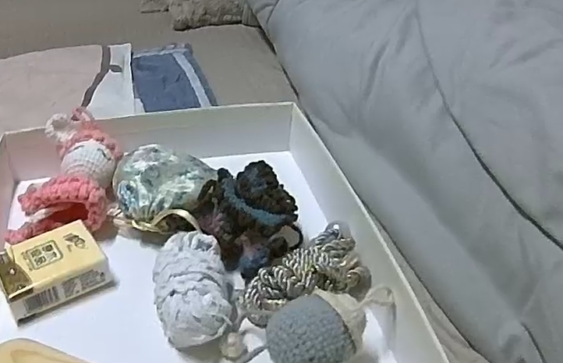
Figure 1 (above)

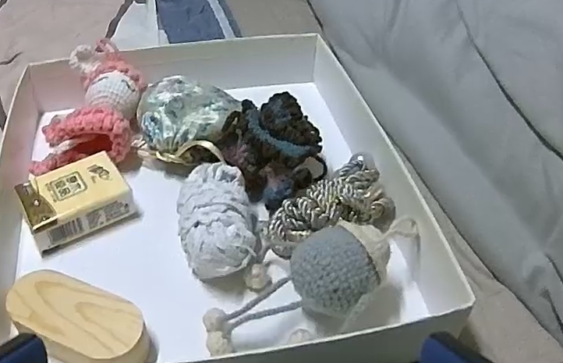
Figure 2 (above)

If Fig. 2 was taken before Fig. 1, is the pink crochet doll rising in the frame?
no
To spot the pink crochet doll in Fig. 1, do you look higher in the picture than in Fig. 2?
no
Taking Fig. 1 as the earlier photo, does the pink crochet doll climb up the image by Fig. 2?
yes
